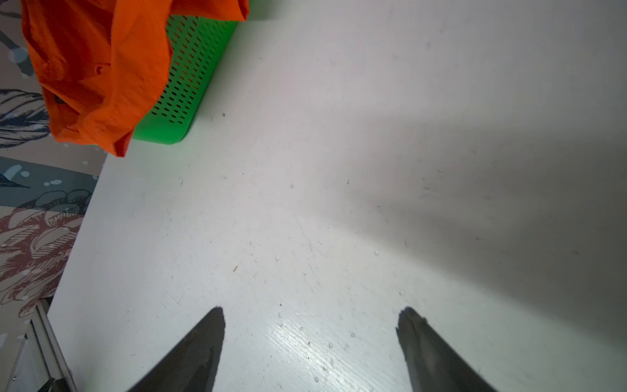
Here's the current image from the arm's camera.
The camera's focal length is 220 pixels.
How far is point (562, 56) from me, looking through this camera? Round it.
15 cm
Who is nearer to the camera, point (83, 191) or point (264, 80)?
point (264, 80)
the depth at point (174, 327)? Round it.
27 cm
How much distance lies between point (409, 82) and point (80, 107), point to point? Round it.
35 cm
